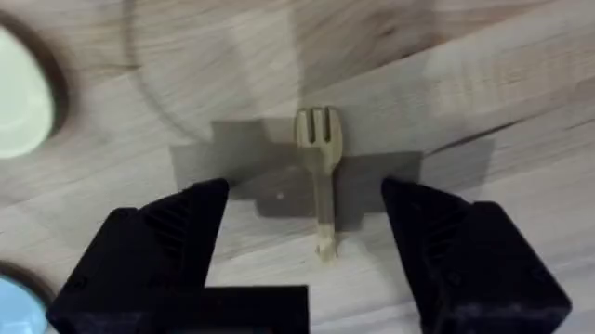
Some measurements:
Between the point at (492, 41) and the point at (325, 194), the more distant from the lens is the point at (325, 194).
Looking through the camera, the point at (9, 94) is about 0.18 m away.
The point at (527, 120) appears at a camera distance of 0.19 m.
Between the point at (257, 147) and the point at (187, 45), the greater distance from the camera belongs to the point at (257, 147).
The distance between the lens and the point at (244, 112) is 0.19 m.
